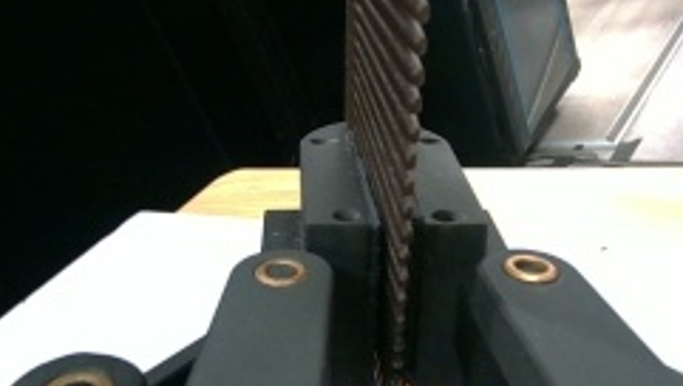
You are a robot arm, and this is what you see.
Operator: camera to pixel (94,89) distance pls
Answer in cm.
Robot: Depth: 117.1 cm.
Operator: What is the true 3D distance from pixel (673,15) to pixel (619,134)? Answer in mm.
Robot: About 879 mm apart.
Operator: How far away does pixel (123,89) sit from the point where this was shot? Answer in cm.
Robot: Close to 121.2 cm.
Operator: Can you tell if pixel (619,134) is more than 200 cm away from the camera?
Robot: no
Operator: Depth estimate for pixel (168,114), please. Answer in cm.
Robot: Its depth is about 128.6 cm.
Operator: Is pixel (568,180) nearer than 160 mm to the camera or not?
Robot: no
